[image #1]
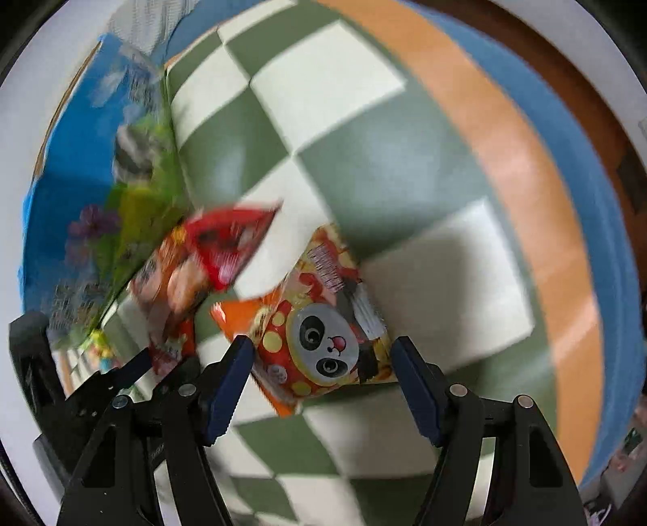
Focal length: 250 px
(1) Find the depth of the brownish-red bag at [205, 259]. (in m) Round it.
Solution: 0.16
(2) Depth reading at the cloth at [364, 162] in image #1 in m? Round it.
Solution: 0.14
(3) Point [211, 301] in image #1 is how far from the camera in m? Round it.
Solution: 0.18
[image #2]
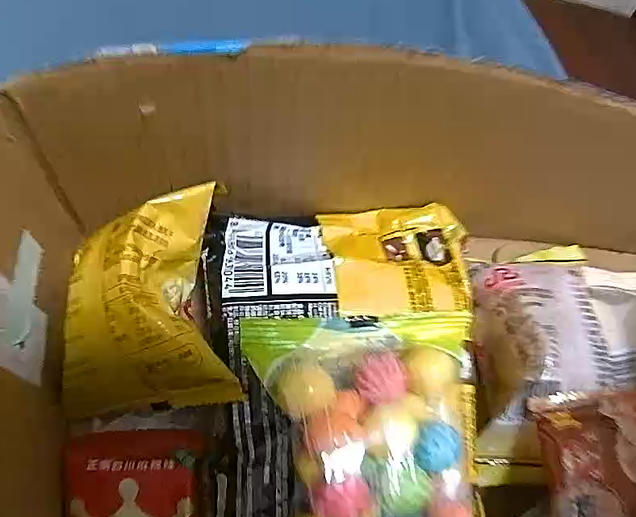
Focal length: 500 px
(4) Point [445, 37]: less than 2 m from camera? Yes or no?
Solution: Yes
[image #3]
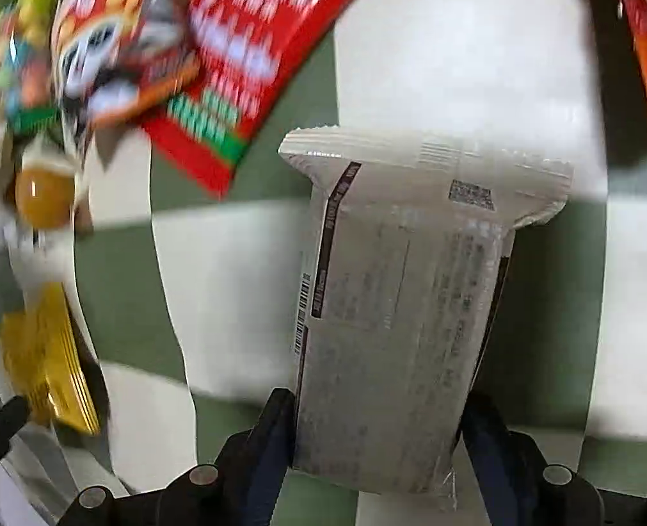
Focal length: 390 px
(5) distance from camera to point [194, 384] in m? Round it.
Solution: 0.17
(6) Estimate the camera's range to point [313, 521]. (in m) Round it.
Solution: 0.16
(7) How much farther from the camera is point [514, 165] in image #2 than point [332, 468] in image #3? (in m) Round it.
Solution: 0.09
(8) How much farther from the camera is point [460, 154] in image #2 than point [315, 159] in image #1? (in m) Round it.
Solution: 0.05
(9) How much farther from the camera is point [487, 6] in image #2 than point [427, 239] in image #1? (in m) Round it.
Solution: 0.74
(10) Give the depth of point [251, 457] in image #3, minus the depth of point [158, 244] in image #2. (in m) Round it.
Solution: -0.08
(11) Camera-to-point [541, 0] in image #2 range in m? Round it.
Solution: 1.54
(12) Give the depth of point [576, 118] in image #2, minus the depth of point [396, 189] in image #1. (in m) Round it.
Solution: 0.04
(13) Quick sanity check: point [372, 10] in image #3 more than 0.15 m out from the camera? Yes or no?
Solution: No
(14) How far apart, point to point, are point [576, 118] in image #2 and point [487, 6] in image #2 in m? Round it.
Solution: 0.86
